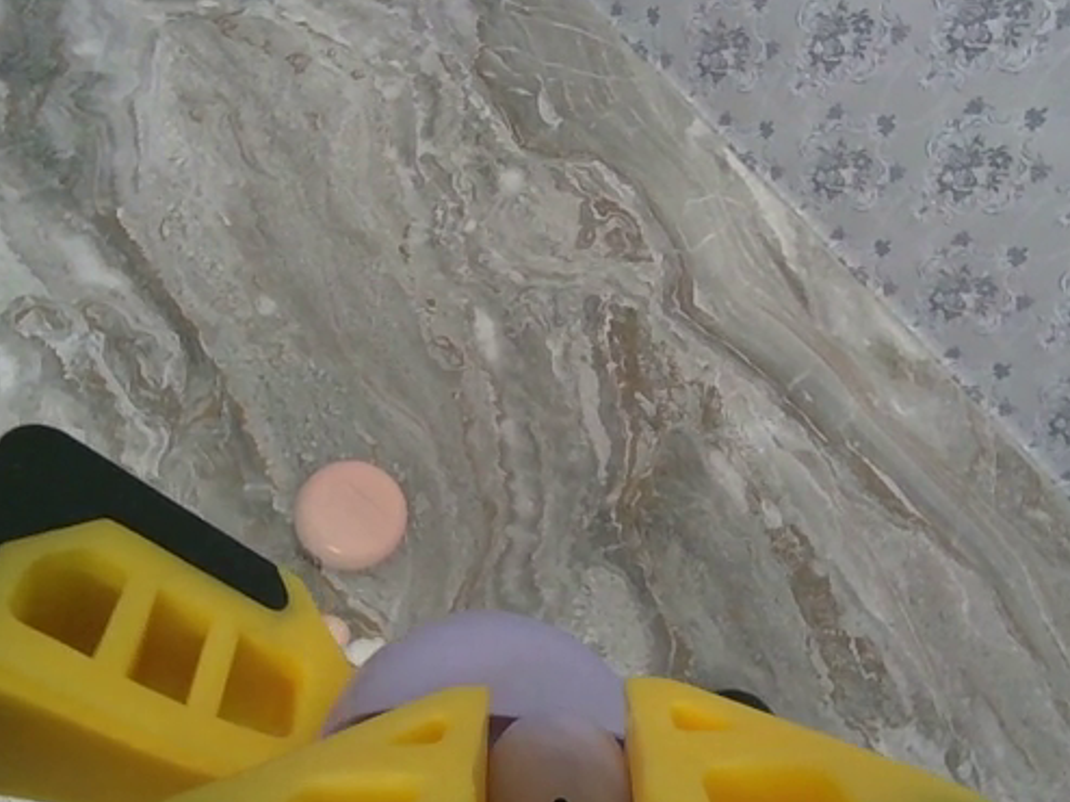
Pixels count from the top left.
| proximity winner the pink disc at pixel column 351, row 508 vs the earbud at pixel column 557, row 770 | The earbud. |
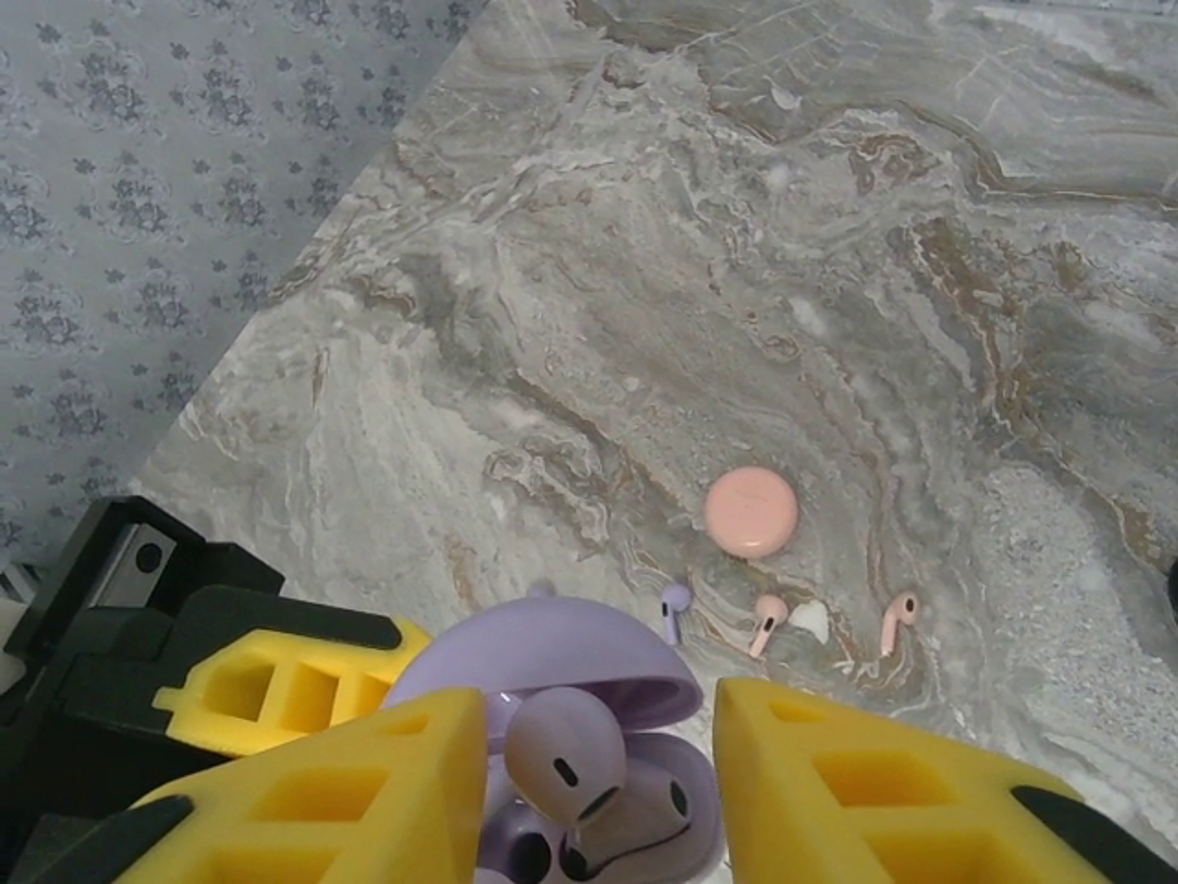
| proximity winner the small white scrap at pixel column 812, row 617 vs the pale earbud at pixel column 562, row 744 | The pale earbud. |
